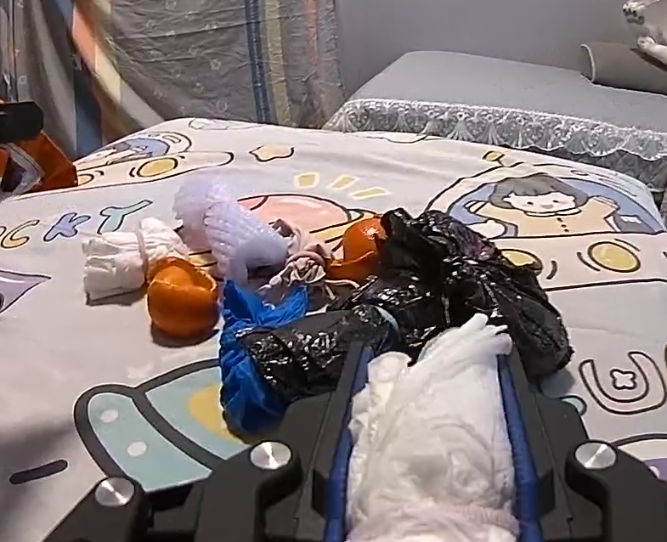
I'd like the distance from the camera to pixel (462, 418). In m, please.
I'd estimate 0.085 meters.
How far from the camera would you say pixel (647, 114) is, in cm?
I'd say 133.1 centimeters.
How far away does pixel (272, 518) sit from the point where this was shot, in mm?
Around 75 millimeters.
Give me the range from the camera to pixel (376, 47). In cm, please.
Depth: 215.1 centimeters.
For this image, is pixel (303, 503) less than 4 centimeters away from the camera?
nope
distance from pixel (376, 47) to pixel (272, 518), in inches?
It comes to 91.4 inches.
